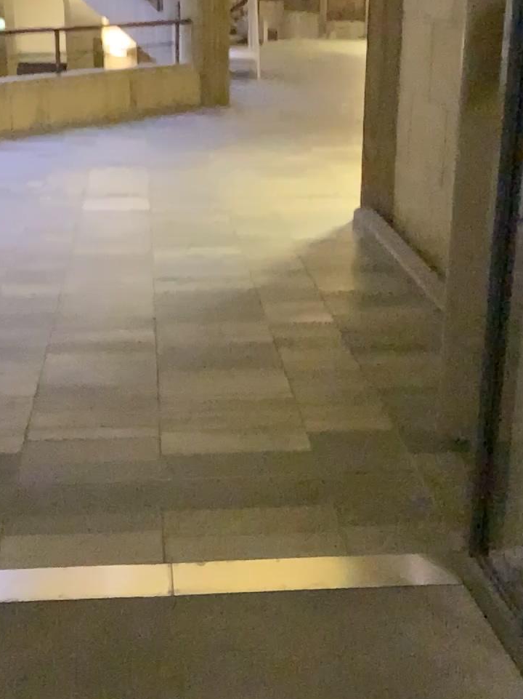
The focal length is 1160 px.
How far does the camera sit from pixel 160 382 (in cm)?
435

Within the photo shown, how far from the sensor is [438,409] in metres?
3.96

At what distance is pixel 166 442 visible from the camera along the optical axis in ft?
12.5

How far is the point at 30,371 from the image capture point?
446 centimetres

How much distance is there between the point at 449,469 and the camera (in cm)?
361

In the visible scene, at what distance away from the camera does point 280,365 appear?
4512mm

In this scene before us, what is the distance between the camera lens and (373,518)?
10.9 feet

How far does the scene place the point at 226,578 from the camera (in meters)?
2.99

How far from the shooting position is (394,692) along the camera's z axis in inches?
99.7
